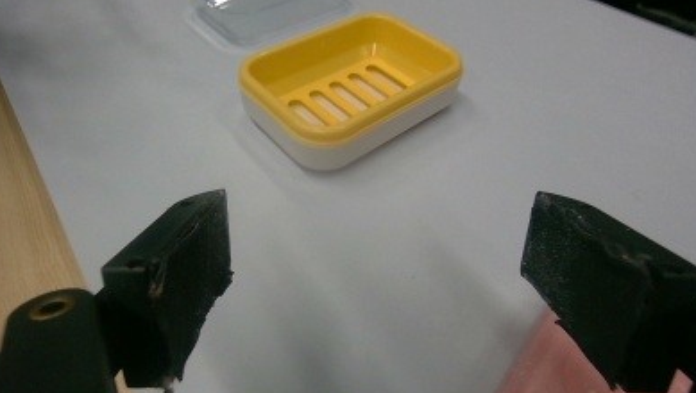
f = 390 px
### how far away is the pink bar near <532, 379> from the camera in this shot
6.4 inches

### What distance is pixel <374, 333> from the camera at?
6.8 inches

### The dish near <353, 84> is how far from the camera?
10.7 inches

### Could you work out the distance between the dish near <353, 84> and the pink bar near <532, 379>?
8.0 inches

### How far is pixel <242, 324> from me, looking through this camera?
6.7 inches

### closest to cam between pixel <496, 59> and pixel <220, 150>?
pixel <220, 150>

### How far off is pixel <623, 209> from whoever took this picture?
8.8 inches

### Estimate the distance between the camera and pixel <122, 359>.
2.5 inches

